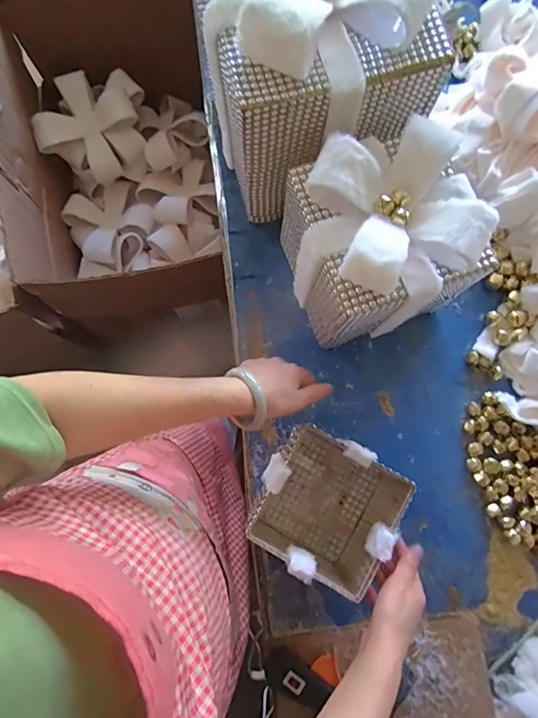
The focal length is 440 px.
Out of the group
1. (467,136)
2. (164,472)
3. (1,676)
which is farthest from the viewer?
(467,136)

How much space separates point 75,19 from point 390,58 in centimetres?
105.3

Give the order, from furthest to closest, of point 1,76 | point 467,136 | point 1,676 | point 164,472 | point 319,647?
point 1,76 > point 467,136 > point 319,647 > point 164,472 > point 1,676

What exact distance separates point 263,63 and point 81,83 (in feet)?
3.320

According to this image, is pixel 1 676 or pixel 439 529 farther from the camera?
pixel 439 529

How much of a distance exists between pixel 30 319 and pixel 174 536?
84.2 centimetres

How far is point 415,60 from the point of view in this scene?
531 millimetres

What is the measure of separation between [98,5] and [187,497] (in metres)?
1.271

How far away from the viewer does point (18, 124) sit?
1.148 m

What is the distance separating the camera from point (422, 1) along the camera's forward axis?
0.488m

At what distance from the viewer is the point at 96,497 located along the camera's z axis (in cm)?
43.7

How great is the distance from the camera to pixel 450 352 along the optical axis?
74.1 cm

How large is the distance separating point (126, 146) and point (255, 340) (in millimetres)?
903

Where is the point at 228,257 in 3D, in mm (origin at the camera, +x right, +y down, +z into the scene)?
(-68, -170, 738)

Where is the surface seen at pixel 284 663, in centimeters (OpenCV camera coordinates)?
(2.3, 44.4, 64.1)

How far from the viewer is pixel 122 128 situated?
1252 mm

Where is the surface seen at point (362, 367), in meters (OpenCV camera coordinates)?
(0.155, 0.013, 0.727)

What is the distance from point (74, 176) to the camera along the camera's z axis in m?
1.368

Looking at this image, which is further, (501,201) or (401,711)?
(501,201)

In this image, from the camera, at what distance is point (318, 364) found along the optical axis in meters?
0.724

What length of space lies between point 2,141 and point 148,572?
43.34 inches

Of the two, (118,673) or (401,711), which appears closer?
(118,673)

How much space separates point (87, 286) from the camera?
972 millimetres
